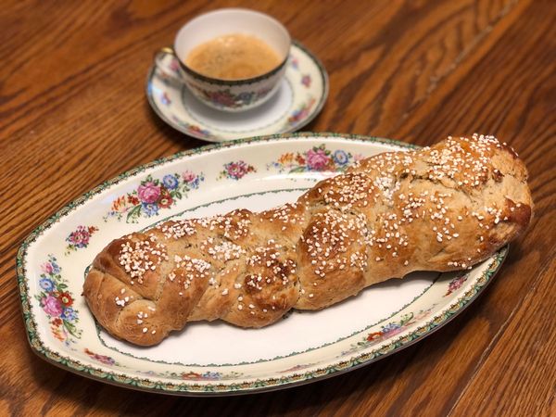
How wide must the gripper open to fit around the teacup at (229,87) in centimeters? Round it. Leave out the unit.
Answer:
9
Work out how long the saucer at (245,123) is. Use centimeters. Round it. Leave out the unit.
Answer:
15
Let me know the length of the oval serving platter at (224,341). Use centimeters. Round it. Leave out the unit.
Answer:
32
The saucer at (245,123) — depth in centimeters? Round it. Leave out the unit.
Answer:
79
